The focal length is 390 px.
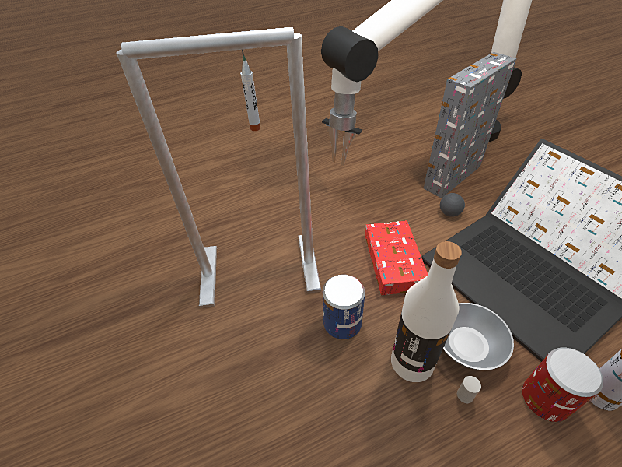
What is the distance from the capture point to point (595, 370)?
1.837ft

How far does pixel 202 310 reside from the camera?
787 millimetres

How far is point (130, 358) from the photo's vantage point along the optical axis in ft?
2.364

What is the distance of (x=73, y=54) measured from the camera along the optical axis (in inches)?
69.54

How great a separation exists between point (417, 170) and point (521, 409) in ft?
2.108

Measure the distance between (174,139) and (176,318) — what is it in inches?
26.60

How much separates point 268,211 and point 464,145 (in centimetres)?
49.8

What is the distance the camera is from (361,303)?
2.171ft

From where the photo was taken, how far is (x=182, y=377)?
0.691 m

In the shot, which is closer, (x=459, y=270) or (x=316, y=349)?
(x=316, y=349)

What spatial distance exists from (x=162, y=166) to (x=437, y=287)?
455 millimetres

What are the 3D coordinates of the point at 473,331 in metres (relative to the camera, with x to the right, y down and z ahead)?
(0.305, 0.183, 0.726)

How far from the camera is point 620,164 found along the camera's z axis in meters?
1.057

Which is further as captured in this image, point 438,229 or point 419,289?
point 438,229

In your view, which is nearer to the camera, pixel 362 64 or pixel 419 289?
pixel 419 289

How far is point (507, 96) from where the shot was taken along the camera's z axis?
1.064m

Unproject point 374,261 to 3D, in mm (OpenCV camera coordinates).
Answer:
(136, 61, 829)
